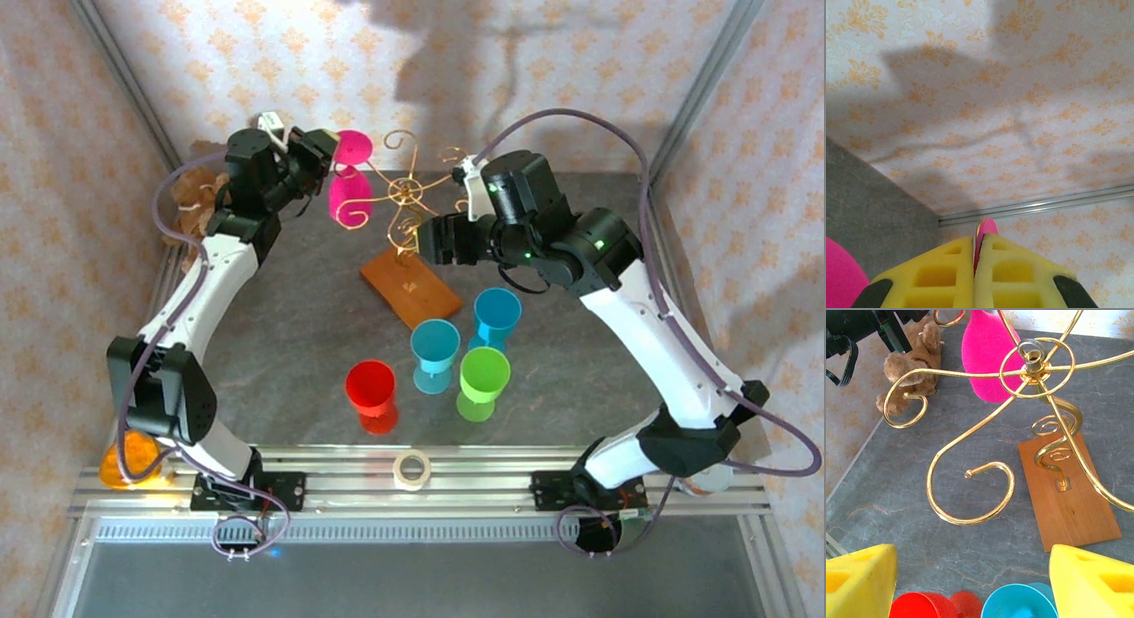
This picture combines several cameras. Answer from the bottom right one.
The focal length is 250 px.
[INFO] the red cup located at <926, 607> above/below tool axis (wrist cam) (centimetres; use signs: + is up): -26.8
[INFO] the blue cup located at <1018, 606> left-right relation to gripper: right
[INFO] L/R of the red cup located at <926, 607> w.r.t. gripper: left
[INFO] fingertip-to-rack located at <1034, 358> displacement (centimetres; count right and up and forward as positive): (4.6, 6.0, 13.6)
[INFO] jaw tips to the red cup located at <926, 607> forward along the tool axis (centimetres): 15.9
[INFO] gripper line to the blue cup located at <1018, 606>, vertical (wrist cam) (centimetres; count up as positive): -25.6
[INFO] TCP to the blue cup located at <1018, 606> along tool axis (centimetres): 15.3
